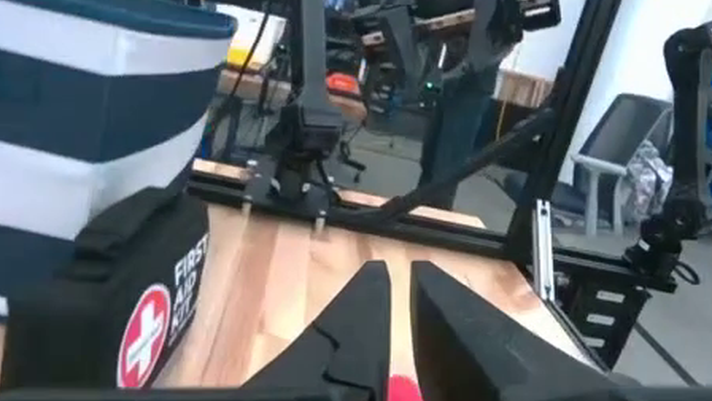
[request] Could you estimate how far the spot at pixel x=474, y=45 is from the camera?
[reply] 42.5 centimeters
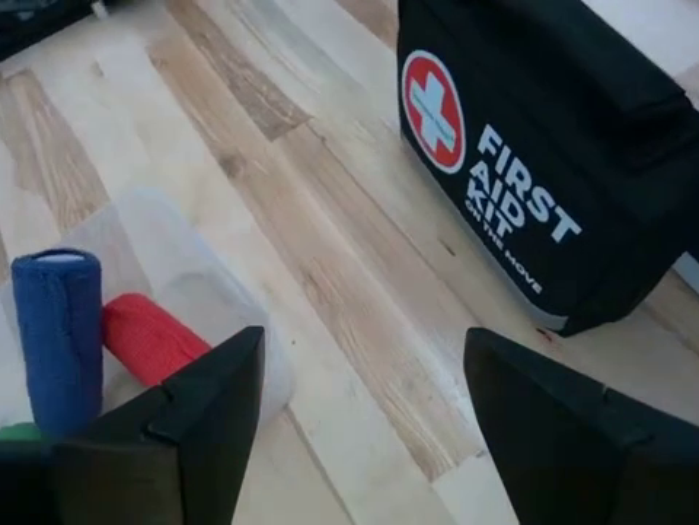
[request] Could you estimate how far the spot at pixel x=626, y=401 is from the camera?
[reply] 7.1 centimeters
